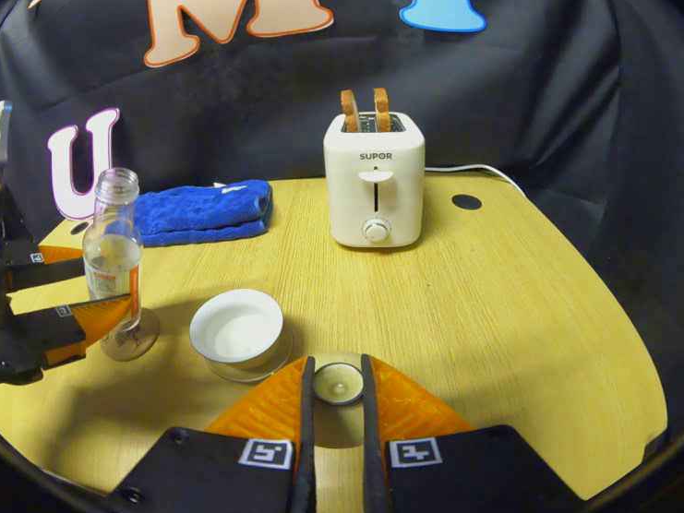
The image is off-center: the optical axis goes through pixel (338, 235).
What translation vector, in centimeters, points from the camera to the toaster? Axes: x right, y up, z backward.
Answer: 3.9, 9.9, -32.8
